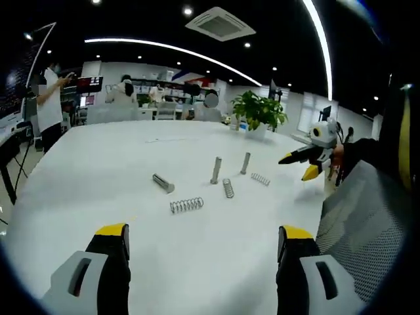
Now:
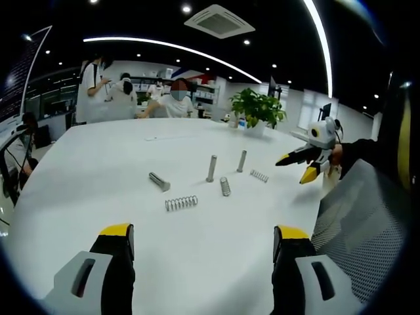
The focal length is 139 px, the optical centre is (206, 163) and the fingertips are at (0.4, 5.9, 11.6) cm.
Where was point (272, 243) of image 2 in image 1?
[276, 243]
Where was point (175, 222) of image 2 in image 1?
[179, 224]
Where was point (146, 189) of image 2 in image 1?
[149, 191]
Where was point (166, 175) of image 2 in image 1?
[169, 176]
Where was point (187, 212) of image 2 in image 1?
[192, 214]
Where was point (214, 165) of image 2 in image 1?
[219, 166]
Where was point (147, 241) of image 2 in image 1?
[149, 242]
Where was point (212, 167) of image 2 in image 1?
[216, 169]
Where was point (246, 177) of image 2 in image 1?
[248, 180]
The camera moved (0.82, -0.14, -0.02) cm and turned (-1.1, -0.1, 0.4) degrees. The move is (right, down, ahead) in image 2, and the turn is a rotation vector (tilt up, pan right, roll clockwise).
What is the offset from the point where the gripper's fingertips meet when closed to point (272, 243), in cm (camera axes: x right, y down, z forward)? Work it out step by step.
In image 1: (276, 243)
Lens distortion: too large to triangulate
Estimated depth: about 16.2 cm
Right of the camera: about 9.7 cm
Down from the camera: about 11.7 cm
From the fingertips = (right, down, depth) - fingertips = (9.7, 11.7, 16.2) - (0.4, 5.9, 11.6) = (9.3, 5.8, 4.6) cm
If I closed now, would that point be between the fingertips? no
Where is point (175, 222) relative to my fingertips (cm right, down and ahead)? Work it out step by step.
In image 1: (179, 224)
Lens distortion: small
Corrected for the turn = (179, 224) rotated by (1.1, 0.1, -0.4) degrees = (180, 221)
Parallax in x = 180 - 175 = 5 px, too small to triangulate
Estimated depth: about 18.3 cm
Right of the camera: about -4.5 cm
Down from the camera: about 8.6 cm
From the fingertips = (right, down, depth) - fingertips = (-4.5, 8.6, 18.3) - (0.4, 5.9, 11.6) = (-4.9, 2.7, 6.7) cm
If I closed now, would that point be between the fingertips? no
